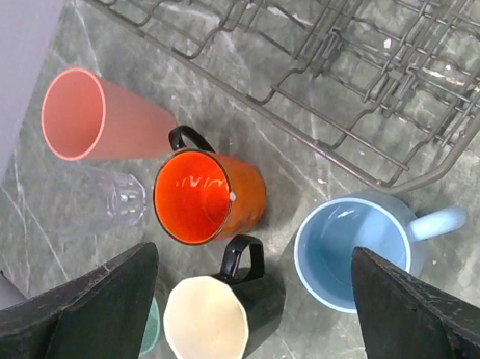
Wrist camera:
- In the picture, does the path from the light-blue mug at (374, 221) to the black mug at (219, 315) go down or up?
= down
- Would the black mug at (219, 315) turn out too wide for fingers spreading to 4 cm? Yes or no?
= yes
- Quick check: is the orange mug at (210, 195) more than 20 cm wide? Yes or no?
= no
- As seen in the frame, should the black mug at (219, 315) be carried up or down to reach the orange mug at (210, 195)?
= up
